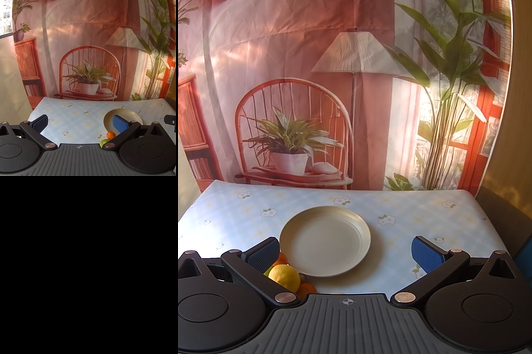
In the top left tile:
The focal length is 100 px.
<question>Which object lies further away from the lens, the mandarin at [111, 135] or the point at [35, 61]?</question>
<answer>point at [35, 61]</answer>
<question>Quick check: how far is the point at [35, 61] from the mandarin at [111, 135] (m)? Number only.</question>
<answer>0.558</answer>
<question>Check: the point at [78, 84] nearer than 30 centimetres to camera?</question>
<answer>no</answer>
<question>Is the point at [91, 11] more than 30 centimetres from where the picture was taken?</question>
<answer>yes</answer>
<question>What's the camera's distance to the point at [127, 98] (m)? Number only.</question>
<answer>0.670</answer>
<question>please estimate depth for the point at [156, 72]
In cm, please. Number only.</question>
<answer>56.3</answer>
